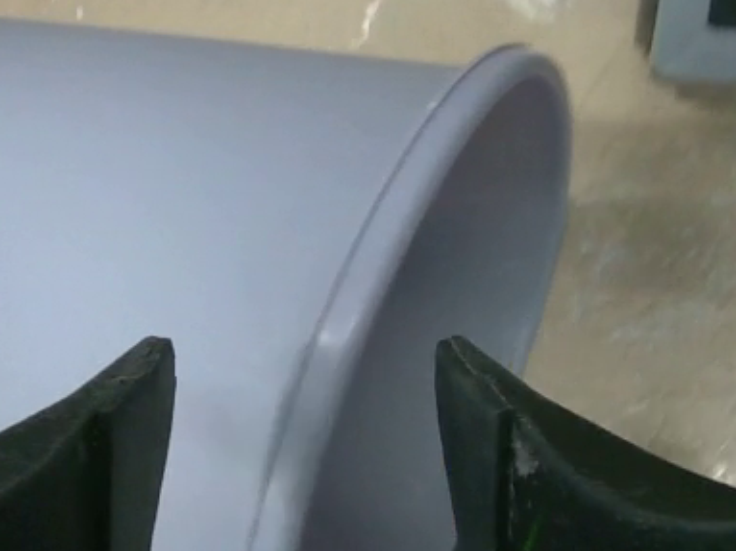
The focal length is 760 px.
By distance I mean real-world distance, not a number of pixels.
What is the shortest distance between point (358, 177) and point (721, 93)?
0.249 m

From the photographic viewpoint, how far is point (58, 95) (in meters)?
0.224

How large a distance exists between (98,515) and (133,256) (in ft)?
0.347

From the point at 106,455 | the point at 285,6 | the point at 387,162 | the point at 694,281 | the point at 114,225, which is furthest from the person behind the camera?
the point at 285,6

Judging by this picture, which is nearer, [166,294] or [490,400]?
[490,400]

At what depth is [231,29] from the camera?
16.59 inches

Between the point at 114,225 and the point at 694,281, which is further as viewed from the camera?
the point at 694,281

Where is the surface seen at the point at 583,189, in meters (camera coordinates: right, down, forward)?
(0.104, -0.042, 0.374)

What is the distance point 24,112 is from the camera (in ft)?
0.734

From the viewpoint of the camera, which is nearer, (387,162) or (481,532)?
(481,532)

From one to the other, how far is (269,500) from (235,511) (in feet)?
0.040

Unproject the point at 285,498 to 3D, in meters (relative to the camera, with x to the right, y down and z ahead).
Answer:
(-0.018, 0.049, 0.165)

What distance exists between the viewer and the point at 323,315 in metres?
0.164

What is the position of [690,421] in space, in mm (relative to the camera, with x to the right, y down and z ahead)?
(153, 69, 369)

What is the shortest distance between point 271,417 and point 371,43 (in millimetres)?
279

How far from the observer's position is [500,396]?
109mm

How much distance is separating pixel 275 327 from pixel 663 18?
0.132 m

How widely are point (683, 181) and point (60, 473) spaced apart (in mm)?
338

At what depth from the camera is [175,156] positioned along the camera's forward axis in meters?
0.195

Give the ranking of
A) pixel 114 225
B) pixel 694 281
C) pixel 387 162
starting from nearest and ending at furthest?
pixel 387 162 → pixel 114 225 → pixel 694 281

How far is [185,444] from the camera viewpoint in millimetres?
178

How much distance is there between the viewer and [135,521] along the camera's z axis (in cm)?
11.3

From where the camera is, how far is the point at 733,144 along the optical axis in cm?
35.3
